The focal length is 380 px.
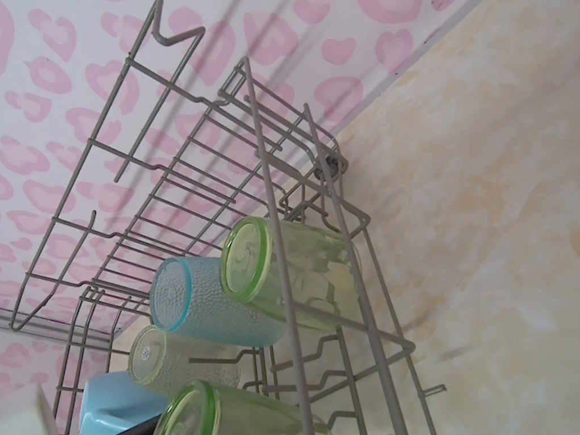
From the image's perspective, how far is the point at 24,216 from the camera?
59.0 centimetres

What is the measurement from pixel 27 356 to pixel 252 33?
0.806 m

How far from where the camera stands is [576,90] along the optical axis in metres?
0.291

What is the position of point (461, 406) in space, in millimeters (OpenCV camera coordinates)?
(118, 123, 266)

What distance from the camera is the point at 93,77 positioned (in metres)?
0.441

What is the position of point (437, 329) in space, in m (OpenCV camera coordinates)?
(0.113, 0.082, 0.300)

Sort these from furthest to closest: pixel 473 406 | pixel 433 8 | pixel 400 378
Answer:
pixel 433 8, pixel 400 378, pixel 473 406

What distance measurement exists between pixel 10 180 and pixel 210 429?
1.721 feet

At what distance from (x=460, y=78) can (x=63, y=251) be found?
2.158ft

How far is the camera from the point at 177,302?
11.67 inches

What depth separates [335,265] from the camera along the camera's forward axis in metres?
0.298

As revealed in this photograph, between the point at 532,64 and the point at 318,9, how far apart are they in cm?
20.6

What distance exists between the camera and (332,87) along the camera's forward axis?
0.479 m

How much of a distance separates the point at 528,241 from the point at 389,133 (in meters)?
0.180

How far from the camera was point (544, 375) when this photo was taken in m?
0.240

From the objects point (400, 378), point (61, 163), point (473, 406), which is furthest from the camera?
point (61, 163)

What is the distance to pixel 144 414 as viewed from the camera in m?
0.421

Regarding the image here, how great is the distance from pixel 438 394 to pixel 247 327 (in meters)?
0.156

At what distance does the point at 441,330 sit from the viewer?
0.296 m

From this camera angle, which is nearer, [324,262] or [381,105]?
[324,262]

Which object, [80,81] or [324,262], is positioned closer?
[324,262]

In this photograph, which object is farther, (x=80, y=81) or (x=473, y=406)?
(x=80, y=81)

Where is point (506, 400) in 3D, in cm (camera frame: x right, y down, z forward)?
(13.8, 11.1, 24.9)
